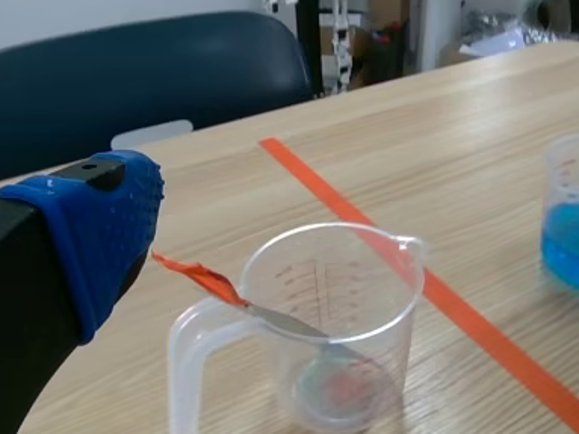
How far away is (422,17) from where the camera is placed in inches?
99.95

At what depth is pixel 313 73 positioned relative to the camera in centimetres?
216.1

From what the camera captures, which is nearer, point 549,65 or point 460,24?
point 549,65

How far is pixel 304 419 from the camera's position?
316mm

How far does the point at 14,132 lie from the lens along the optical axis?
0.702m

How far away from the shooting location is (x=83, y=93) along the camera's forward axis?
29.29 inches

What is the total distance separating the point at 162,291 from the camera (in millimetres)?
440

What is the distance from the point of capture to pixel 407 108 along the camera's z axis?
2.238ft

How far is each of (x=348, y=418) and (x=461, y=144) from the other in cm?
36.9

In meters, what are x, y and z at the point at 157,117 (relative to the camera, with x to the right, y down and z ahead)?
(-0.170, -0.131, 0.790)

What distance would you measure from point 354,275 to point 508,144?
0.323 metres

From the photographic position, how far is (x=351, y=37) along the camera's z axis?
2445mm

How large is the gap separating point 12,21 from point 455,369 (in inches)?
45.32

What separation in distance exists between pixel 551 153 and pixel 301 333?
0.791 feet

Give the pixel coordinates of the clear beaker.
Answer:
[331, 330]

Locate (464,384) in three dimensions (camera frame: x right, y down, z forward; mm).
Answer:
(103, 98, 345)

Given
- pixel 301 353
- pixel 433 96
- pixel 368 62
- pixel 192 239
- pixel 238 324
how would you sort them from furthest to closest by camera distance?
pixel 368 62, pixel 433 96, pixel 192 239, pixel 238 324, pixel 301 353

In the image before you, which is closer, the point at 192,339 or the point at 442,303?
the point at 192,339
